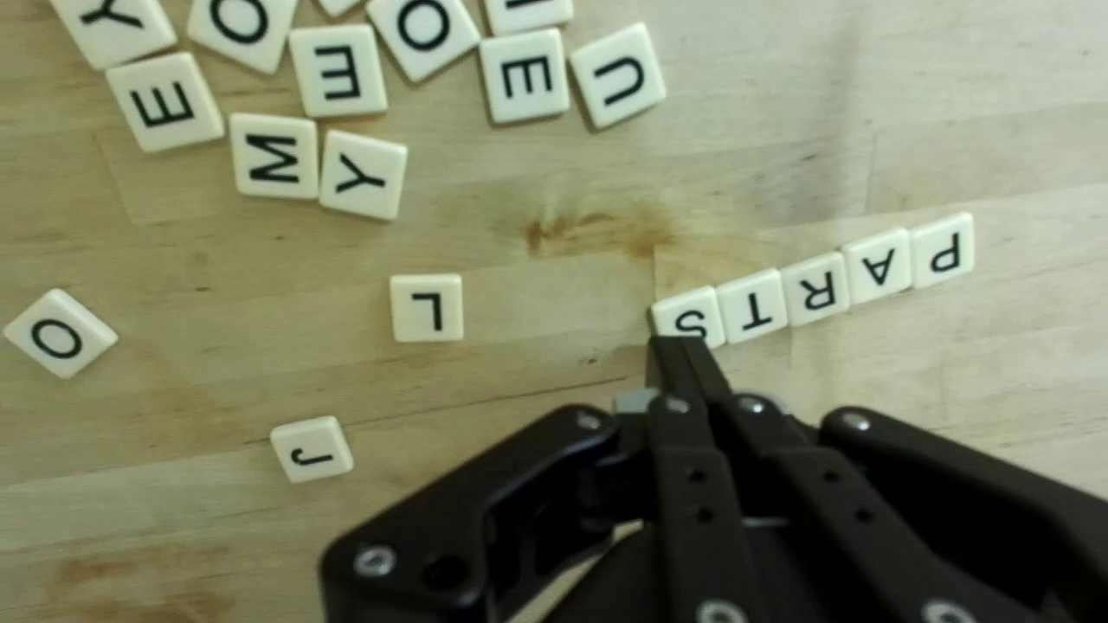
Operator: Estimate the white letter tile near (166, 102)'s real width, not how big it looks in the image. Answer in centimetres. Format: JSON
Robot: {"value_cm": 2.0}
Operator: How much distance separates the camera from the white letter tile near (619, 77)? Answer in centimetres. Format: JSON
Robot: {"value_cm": 15.0}
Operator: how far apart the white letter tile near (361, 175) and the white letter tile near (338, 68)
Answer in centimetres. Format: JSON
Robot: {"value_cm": 2.4}
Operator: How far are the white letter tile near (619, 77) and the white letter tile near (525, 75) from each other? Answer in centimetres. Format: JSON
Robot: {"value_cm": 2.2}
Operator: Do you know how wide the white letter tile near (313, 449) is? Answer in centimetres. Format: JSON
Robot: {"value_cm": 2.0}
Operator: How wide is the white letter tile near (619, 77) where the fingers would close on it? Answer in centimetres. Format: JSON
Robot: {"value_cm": 1.9}
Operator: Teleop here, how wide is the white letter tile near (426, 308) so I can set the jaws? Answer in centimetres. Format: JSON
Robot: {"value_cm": 1.9}
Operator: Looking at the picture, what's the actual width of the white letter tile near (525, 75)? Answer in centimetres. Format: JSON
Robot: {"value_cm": 1.9}
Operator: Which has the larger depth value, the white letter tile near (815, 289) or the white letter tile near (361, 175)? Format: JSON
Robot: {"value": "white letter tile near (815, 289)"}
